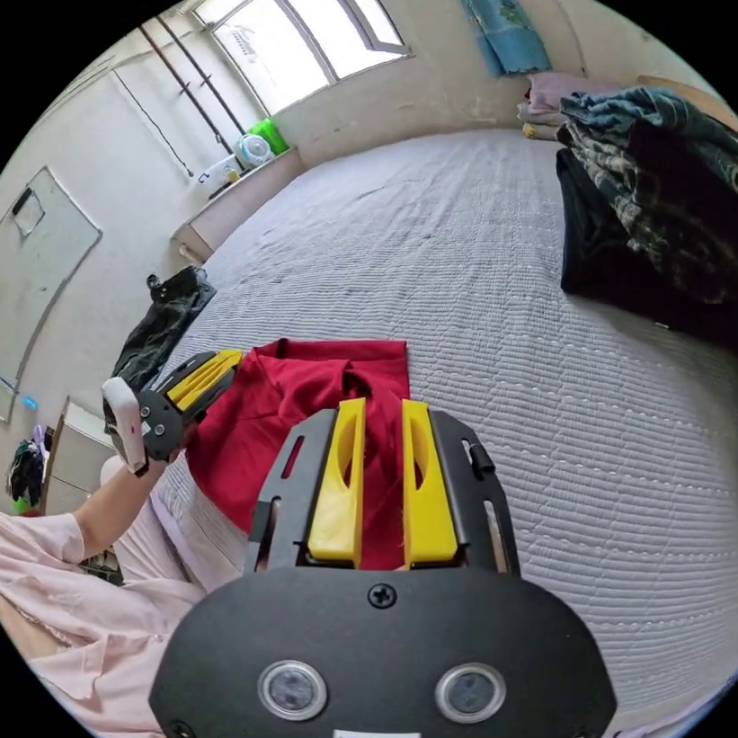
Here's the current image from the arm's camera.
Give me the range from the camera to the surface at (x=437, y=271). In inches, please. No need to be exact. About 15 in
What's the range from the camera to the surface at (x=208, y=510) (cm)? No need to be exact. About 30 cm
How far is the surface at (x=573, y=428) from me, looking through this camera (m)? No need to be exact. About 0.19 m
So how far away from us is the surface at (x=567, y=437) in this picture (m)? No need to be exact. About 0.18 m
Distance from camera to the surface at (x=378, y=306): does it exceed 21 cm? Yes
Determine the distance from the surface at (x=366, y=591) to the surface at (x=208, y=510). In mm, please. About 396 mm
